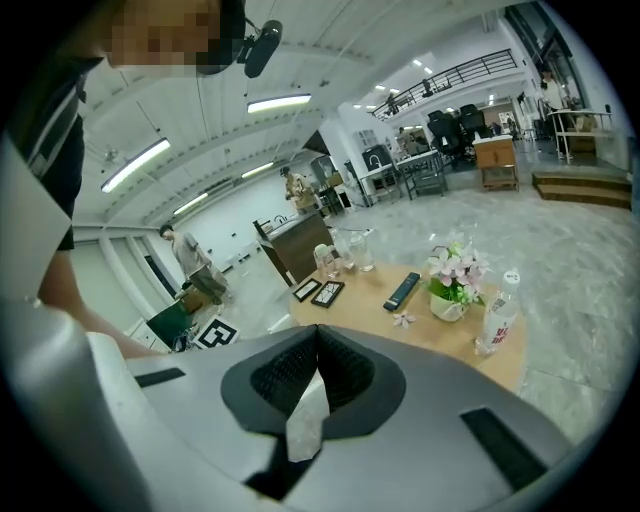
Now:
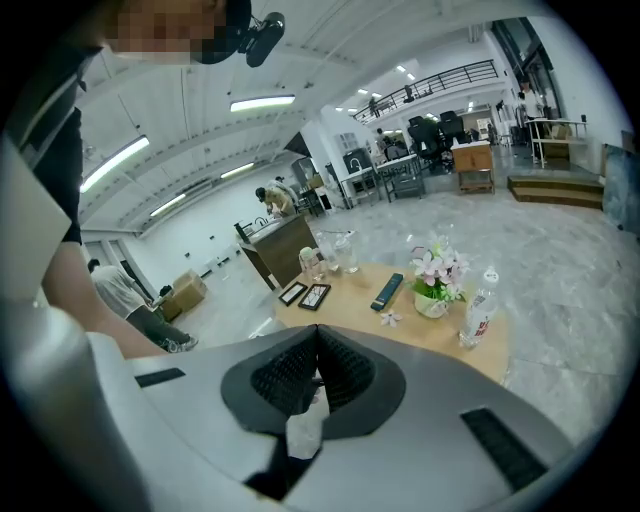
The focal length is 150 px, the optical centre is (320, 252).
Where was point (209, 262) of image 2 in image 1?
[230, 258]
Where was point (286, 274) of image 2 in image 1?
[302, 271]
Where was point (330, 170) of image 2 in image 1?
[349, 168]
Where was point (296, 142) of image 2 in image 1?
[315, 141]
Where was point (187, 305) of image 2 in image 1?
[207, 299]
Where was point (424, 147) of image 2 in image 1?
[445, 142]
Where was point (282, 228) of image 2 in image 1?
[298, 225]
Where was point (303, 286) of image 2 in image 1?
[317, 283]
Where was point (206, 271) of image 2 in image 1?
[227, 267]
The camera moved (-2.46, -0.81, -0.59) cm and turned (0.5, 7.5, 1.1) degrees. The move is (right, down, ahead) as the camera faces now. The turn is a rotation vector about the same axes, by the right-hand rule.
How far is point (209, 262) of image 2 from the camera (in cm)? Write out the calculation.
In image 1: (230, 258)
Lens distortion: too large to triangulate
Depth by eye ≈ 445.1 cm
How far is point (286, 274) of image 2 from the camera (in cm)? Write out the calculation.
In image 1: (302, 271)
Lens distortion: small
Corrected for the turn = (302, 271) rotated by (-0.5, -7.5, -1.1) degrees = (282, 273)
Parallax in x = 282 − 286 = -4 px, too small to triangulate
Depth by eye ≈ 116.2 cm
